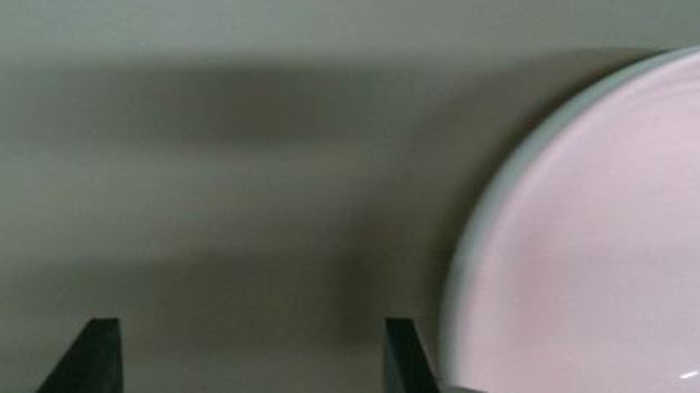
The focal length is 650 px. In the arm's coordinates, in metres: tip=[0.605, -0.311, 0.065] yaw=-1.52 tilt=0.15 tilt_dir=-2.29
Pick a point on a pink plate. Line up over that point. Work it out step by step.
Pink plate: at (633, 288)
Where the gripper would land: (241, 242)
Error right in the image ≈ 0.147 m
Error up in the image ≈ -0.025 m
Image right, in the arm's axes = (cos(yaw), sin(yaw)) = (cos(-1.52), sin(-1.52)) = (0.051, -0.999)
Image up, in the arm's axes = (-sin(yaw), cos(yaw)) = (0.999, 0.051)
Move = error right × image right + error up × image up = 0.147 × (0.051, -0.999) + (-0.025) × (0.999, 0.051) = (-0.017, -0.148) m
Goal = tip + move = (0.605, -0.311) + (-0.017, -0.148) = (0.588, -0.459) m
Distance to move = √((-0.017)² + (-0.148)²) = 0.149 m
Lined up before the move (within 0.02 m)? 0.149 ≥ 0.02, so no
